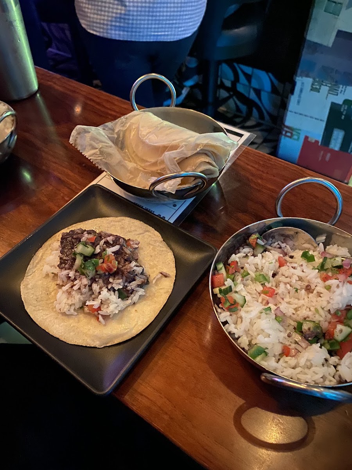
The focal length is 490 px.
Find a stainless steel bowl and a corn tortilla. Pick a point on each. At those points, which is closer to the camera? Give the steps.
Stainless steel bowl: pixel (182, 121), depth ≈ 58.0 cm
Corn tortilla: pixel (88, 322), depth ≈ 44.2 cm
Compare the depths: 44.2 < 58.0
Closer to the camera: corn tortilla
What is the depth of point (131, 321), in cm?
43.8
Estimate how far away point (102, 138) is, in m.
0.54
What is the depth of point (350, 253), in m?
0.45
